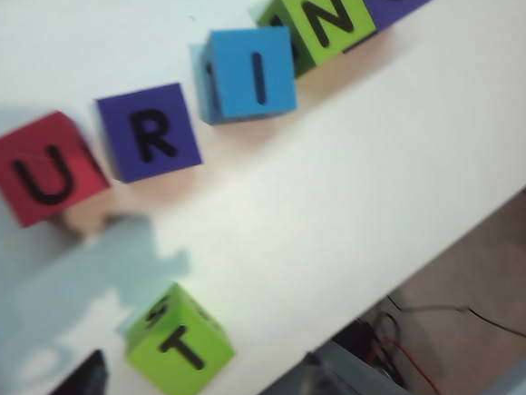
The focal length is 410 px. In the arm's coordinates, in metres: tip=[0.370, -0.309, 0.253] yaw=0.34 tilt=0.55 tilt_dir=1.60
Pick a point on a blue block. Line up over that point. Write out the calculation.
Blue block: at (148, 125)
Spot straight below the gripper: (178, 255)
Gap right in the picture ≈ -0.022 m
Gap up in the picture ≈ 0.083 m
Picture right, in the arm's axes = (cos(yaw), sin(yaw)) = (cos(0.34), sin(0.34)) = (0.943, 0.333)
Picture up, in the arm's axes = (-sin(yaw), cos(yaw)) = (-0.333, 0.943)
Move = gap right · picture right + gap up · picture up = -0.022 · (0.943, 0.333) + 0.083 · (-0.333, 0.943) = (-0.048, 0.071) m
Goal = tip + move = (0.370, -0.309) + (-0.048, 0.071) = (0.322, -0.238) m
Distance to move = √((-0.048)² + 0.071²) = 0.086 m
Lined up already (within 0.02 m)? 0.086 ≥ 0.02, so no
